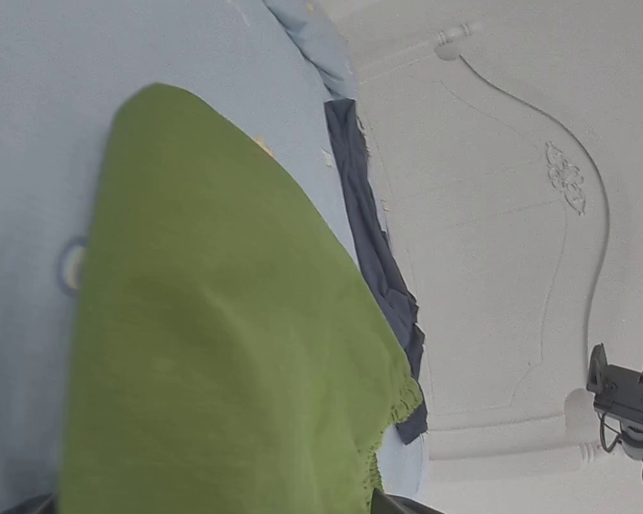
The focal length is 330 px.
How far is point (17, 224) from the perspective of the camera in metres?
0.072

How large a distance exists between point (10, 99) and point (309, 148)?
0.365 meters

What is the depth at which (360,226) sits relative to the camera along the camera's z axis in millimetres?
578

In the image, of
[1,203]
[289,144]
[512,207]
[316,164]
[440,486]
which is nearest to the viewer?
[1,203]

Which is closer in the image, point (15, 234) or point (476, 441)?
point (15, 234)

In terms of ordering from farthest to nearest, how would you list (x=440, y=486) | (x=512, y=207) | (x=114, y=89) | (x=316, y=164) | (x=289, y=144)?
(x=512, y=207), (x=440, y=486), (x=316, y=164), (x=289, y=144), (x=114, y=89)

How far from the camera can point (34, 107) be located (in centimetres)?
8.7

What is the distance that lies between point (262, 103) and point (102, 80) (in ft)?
0.682

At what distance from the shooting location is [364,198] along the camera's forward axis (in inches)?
24.14

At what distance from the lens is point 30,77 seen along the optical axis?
0.287ft

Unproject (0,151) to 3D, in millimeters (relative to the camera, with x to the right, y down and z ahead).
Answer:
(-92, -40, 72)

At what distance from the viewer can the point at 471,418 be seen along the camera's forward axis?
77.5 cm

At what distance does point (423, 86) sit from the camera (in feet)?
3.883

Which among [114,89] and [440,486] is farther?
[440,486]

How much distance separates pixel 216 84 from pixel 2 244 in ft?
0.684

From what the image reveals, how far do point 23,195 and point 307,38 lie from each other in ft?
2.430

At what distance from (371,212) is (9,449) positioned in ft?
1.979

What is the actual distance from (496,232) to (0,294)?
3.396ft

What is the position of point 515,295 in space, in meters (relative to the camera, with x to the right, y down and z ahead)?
(0.508, 0.077, 0.848)

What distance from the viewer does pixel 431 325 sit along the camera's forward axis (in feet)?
2.950

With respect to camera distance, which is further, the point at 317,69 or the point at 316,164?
the point at 317,69

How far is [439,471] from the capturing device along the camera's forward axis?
74.2 centimetres

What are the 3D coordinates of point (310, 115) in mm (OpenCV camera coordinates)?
(-9, -212, 505)
